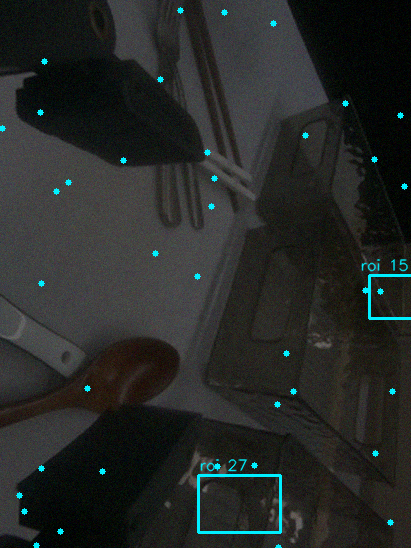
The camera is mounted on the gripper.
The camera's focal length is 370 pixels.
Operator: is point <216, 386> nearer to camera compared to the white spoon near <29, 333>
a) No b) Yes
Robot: a)
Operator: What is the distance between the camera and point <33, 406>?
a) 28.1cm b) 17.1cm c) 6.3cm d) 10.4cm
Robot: b)
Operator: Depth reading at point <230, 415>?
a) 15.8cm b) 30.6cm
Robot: b)
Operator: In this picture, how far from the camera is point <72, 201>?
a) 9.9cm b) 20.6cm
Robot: b)
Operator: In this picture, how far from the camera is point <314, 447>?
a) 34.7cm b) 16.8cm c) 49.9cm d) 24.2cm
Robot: a)
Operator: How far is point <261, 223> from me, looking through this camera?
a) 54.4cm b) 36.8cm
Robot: b)
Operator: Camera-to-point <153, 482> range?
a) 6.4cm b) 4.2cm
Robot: a)
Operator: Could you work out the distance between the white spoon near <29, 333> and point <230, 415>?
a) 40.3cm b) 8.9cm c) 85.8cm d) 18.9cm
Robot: d)
